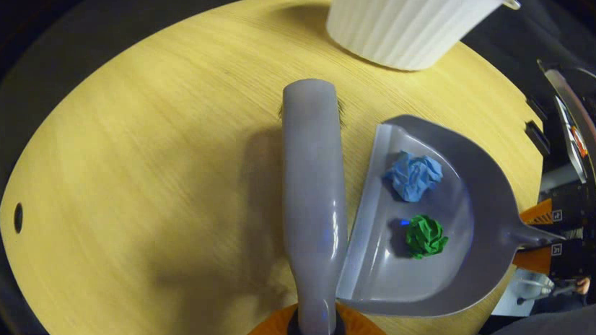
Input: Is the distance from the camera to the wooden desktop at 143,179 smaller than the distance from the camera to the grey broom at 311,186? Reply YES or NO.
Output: NO
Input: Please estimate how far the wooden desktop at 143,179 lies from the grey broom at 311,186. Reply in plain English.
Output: The distance is about 21.2 centimeters.
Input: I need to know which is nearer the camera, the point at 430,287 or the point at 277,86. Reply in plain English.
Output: The point at 430,287 is closer.
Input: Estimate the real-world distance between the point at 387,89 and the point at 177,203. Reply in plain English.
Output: Around 29.6 centimeters.
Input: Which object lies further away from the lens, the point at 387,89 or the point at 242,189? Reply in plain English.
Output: That's the point at 387,89.
